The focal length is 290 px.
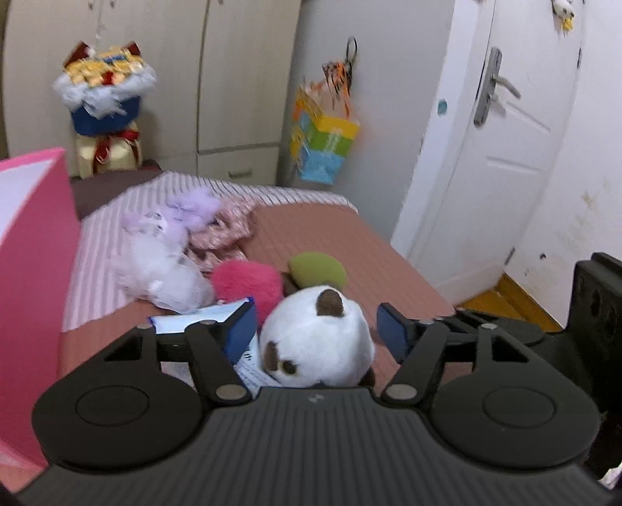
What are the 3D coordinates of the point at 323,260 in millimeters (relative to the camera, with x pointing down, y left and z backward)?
(19, -8, -259)

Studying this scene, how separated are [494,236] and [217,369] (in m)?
1.219

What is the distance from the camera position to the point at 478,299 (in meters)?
1.312

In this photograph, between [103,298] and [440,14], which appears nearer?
[103,298]

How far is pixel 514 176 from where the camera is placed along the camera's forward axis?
0.844 m

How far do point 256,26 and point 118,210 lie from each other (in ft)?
2.745

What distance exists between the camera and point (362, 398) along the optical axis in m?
0.056

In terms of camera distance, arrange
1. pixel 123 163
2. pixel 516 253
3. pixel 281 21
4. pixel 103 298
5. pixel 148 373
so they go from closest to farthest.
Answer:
1. pixel 148 373
2. pixel 103 298
3. pixel 123 163
4. pixel 281 21
5. pixel 516 253

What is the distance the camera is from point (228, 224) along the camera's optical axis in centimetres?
25.9

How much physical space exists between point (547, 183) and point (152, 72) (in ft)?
5.317

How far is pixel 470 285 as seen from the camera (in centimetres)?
118.7

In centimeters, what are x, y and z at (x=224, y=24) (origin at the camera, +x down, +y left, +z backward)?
(-70.1, 29.3, -72.2)

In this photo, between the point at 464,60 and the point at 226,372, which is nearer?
the point at 226,372

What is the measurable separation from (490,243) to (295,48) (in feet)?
3.626

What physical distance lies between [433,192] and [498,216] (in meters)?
0.474

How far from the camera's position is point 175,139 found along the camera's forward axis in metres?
0.870

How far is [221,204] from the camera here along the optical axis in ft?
0.916

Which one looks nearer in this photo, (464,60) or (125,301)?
(125,301)

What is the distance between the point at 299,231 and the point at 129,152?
57.4cm

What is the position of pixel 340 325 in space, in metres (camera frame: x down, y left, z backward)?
(0.048, -0.015, -0.156)

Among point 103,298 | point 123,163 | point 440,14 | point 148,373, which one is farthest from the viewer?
point 123,163

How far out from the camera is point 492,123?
647 millimetres

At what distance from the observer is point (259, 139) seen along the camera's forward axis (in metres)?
1.068
